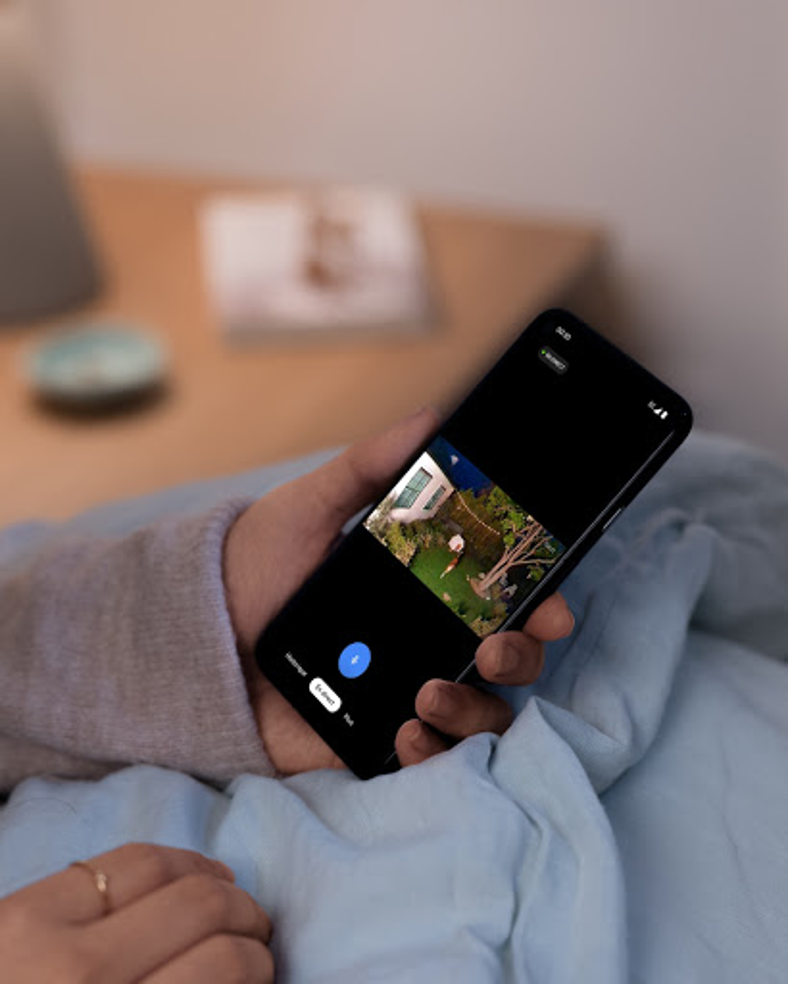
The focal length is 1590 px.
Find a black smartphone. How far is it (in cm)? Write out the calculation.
Location: (471, 533)
Edges: (306, 717), (629, 360)
Size in the image = √((629 − 306)² + (717 − 360)²) = 481 px
Physical size ≈ 15.0 cm
Distance = focal length × physical size / size in the image = 1590 × 15.0 / 481 = 49.6 cm
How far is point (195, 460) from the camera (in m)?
0.726
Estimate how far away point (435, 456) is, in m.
0.506
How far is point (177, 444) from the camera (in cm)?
73.7
